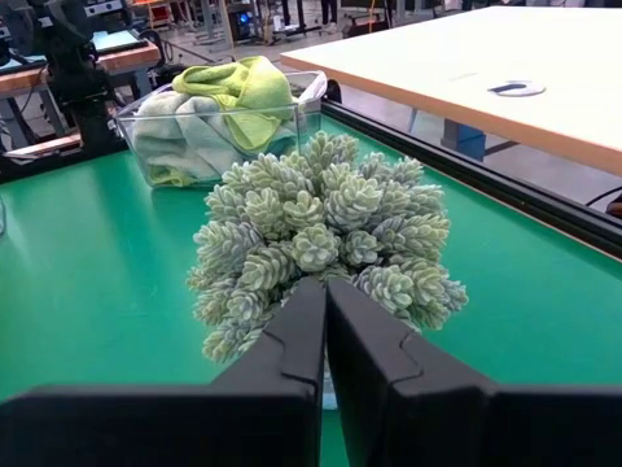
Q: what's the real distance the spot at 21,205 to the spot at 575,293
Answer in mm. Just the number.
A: 629
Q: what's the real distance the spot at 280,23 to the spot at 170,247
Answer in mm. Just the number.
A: 5396
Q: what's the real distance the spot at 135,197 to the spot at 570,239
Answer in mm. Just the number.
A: 467
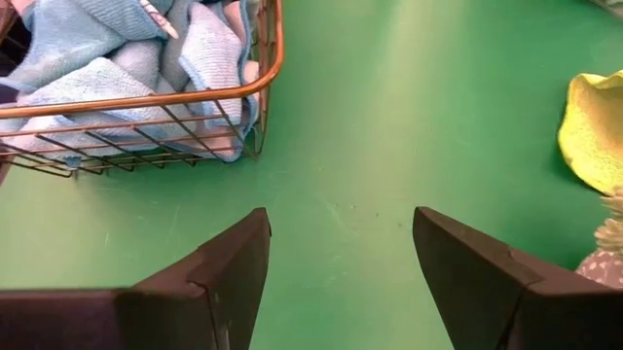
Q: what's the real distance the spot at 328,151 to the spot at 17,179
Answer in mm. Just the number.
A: 261
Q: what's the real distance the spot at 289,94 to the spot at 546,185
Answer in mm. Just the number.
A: 225
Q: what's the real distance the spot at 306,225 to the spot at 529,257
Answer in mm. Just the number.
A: 182
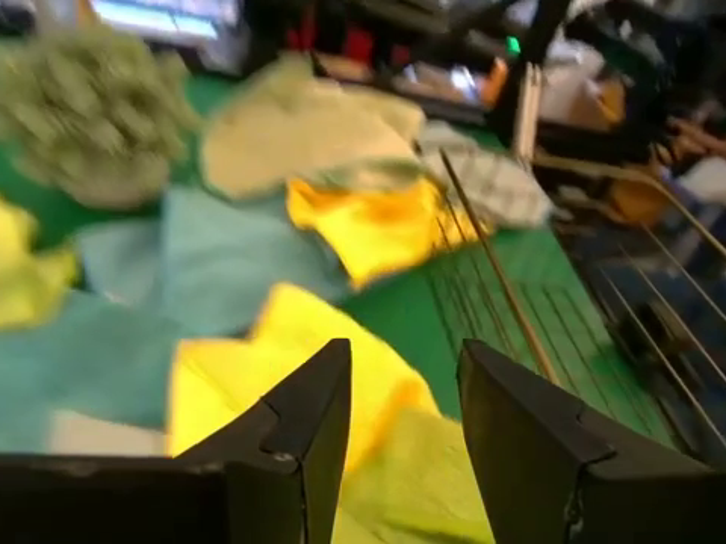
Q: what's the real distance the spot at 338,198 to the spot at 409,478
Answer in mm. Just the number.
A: 275
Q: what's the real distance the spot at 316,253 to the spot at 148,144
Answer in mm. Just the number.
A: 158
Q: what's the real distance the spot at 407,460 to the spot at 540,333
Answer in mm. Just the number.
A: 265
